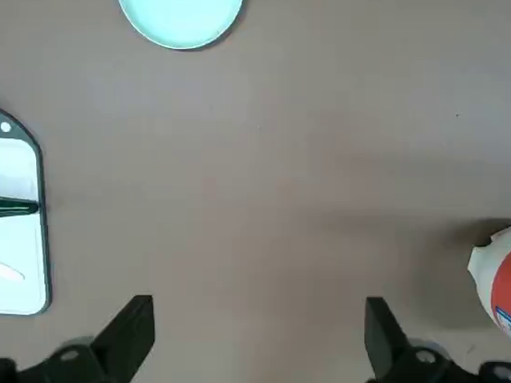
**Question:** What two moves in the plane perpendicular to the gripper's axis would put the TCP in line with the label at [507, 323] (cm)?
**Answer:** To line the gripper up with the label at [507, 323] in its own frame, it should move 30 centimetres to the right and 17 centimetres down.

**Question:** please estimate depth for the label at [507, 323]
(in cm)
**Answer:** The depth of the label at [507, 323] is 46 centimetres.

